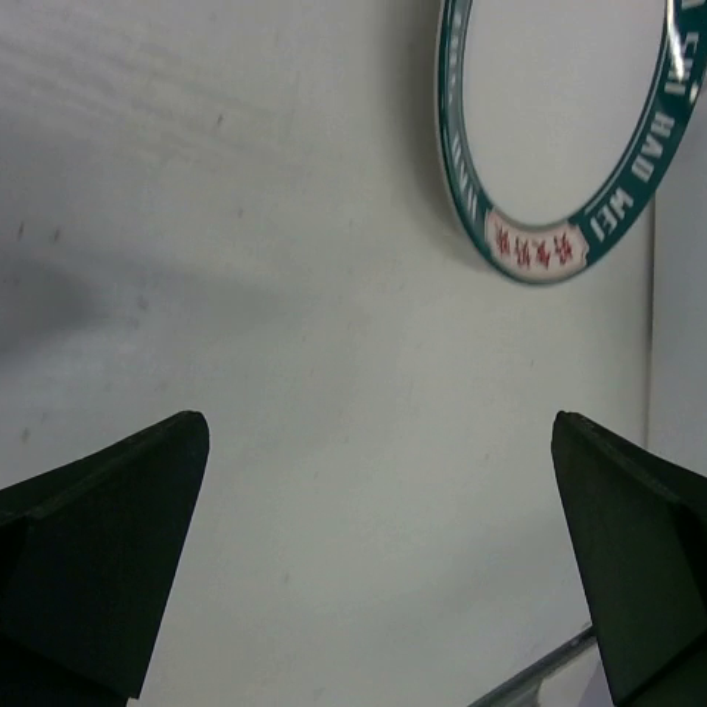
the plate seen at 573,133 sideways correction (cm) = 8.8 right
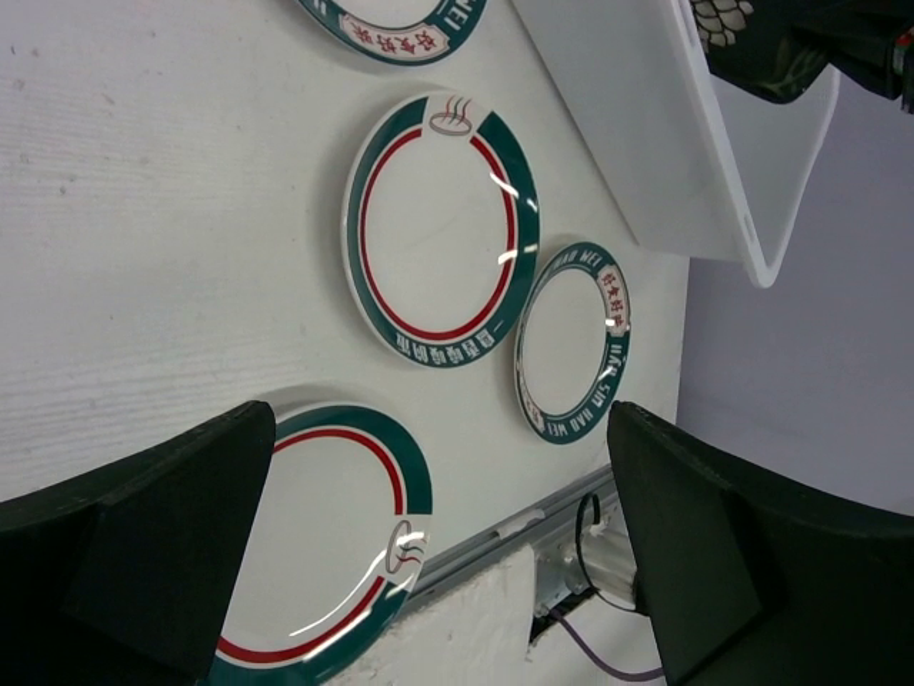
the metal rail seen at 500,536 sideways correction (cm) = 4.4 right
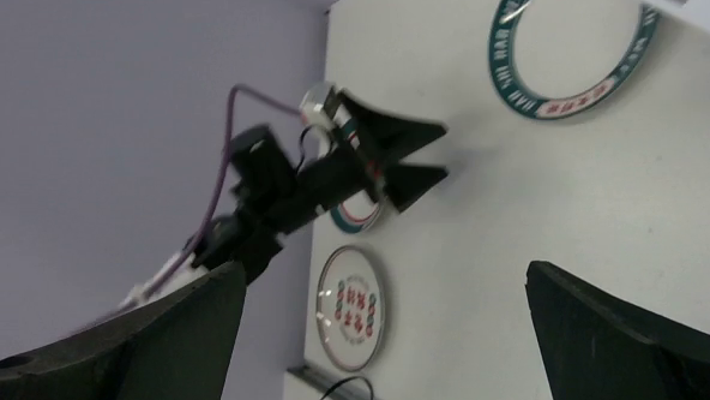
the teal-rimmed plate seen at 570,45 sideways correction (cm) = 19.5 right
